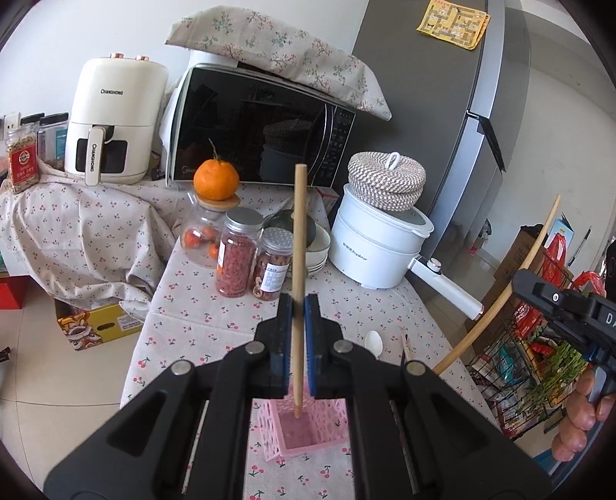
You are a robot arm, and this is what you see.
Query: In terms of depth, which comes first from the camera: pixel 312,339 or pixel 132,383?
Result: Pixel 312,339
Query: In terms of depth, which comes first from the camera: pixel 327,145 or pixel 258,60?
Result: Pixel 258,60
Query: In terms of depth, which comes first from the camera: pixel 460,338 or pixel 221,47?
Result: Pixel 221,47
Query: How much distance separates the camera from pixel 493,190 in cm? Roughly is fine. Write numbers in words.
Result: Eighty-five centimetres
Query: Pixel 460,338 and pixel 258,60: distance in cm? Roughly is fine. Write numbers in words.
Result: One hundred thirty-five centimetres
